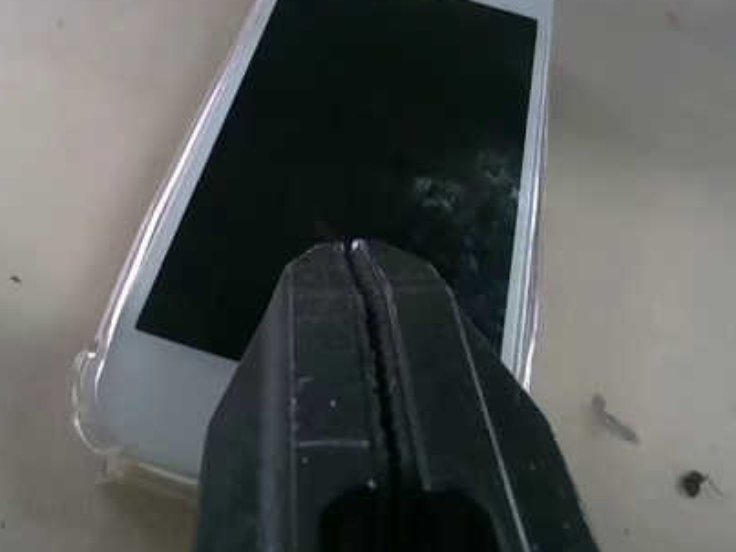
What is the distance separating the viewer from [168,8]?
136 mm

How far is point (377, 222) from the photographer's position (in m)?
0.115

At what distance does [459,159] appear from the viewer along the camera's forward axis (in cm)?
12.4

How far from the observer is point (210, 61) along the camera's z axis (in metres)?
0.131

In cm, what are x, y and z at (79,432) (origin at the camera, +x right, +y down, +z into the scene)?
(-3.7, 2.0, 9.0)

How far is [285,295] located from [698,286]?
78mm

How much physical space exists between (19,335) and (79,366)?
0.035 ft

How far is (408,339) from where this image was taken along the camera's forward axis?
2.73 inches

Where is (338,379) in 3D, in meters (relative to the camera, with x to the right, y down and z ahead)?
(-0.003, 0.009, 0.066)

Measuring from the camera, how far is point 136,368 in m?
0.090

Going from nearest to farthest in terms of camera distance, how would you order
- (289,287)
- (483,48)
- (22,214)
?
(289,287) → (22,214) → (483,48)

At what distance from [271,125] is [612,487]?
0.241 feet

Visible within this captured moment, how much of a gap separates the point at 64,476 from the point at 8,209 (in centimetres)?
4.3

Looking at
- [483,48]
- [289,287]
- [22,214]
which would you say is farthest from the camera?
[483,48]

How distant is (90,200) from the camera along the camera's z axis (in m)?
0.109

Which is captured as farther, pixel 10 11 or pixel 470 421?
pixel 10 11

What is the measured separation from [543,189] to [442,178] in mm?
19

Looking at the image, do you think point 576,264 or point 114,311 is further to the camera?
point 576,264

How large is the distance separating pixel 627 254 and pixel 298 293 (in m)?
0.068

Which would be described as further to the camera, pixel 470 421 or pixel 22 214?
pixel 22 214

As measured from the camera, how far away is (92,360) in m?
0.091

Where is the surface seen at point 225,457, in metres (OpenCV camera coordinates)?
(-0.013, 0.016, 0.064)

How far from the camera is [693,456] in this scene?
0.110 m
